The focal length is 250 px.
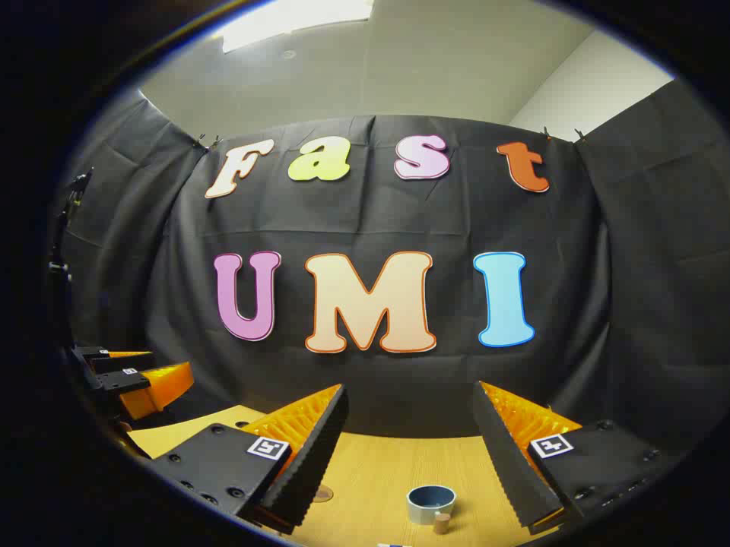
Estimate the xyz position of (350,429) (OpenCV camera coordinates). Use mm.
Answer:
(-75, 549, 621)

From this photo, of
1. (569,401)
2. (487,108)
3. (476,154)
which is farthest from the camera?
(487,108)

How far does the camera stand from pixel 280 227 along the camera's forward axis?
696mm

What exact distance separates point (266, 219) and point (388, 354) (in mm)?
583

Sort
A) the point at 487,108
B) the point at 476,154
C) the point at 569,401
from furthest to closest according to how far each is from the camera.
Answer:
the point at 487,108, the point at 476,154, the point at 569,401

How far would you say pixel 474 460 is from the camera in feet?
1.286

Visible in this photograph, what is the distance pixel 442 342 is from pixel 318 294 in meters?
0.367

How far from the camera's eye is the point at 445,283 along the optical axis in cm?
63.9

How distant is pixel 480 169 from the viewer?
0.706 meters

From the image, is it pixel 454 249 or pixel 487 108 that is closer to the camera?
pixel 454 249

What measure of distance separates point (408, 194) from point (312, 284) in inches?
16.53

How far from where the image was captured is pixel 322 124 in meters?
0.791

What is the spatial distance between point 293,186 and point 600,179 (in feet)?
3.847

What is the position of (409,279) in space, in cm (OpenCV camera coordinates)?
(12.1, 1.8, 65.7)

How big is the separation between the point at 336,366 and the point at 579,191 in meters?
1.115

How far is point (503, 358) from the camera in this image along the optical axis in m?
0.556

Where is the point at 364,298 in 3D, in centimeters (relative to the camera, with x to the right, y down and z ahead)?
(-0.2, 7.6, 66.2)

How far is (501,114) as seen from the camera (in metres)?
1.584

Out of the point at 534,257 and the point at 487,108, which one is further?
the point at 487,108

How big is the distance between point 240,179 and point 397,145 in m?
0.601

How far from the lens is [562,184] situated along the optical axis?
63.7cm

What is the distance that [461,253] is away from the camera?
0.651m

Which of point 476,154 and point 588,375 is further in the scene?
point 476,154
